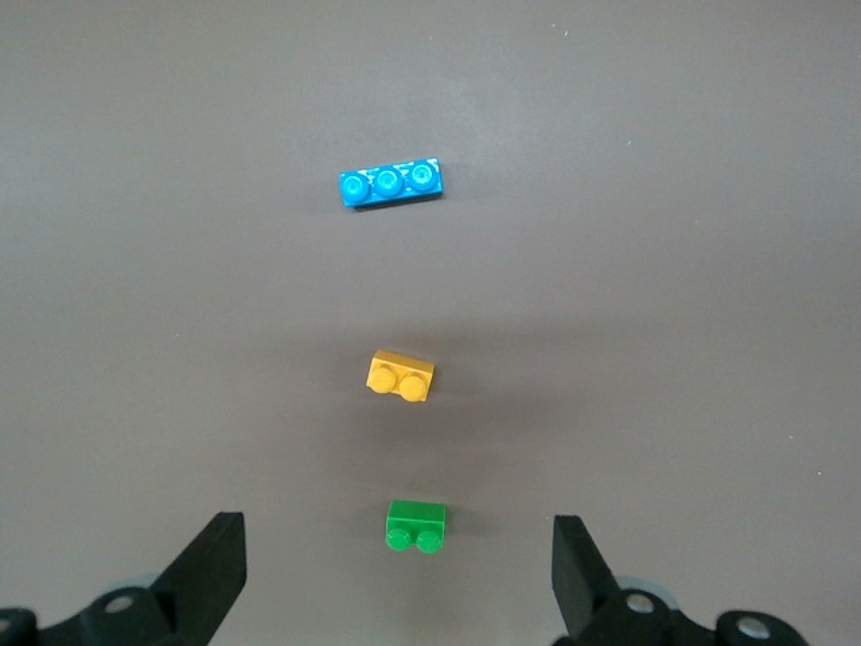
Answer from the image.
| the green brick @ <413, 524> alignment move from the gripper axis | Left: 1 in, then down: 7 in |
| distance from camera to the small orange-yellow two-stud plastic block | 20 in |
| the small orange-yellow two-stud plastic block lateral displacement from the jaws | Left: 1 in |
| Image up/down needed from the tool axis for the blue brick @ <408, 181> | Up |
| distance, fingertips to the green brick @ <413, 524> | 17 in |
